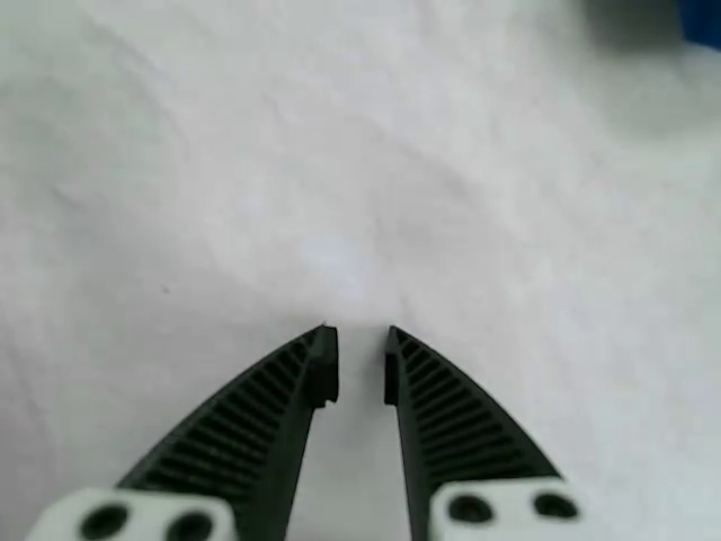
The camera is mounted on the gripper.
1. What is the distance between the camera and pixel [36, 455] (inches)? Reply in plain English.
Around 5.6 in.
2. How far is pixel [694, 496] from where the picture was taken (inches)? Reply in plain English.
4.8 in or so.
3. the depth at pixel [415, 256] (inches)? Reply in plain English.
About 4.8 in from the camera.
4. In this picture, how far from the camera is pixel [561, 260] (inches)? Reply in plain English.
Maybe 4.7 in.
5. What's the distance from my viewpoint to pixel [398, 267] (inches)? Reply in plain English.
Pixel [398, 267] sits about 4.9 in away.
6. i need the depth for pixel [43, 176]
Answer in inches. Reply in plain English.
Approximately 5.1 in.
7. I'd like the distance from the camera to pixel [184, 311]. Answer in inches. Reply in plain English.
Looks like 5.2 in.
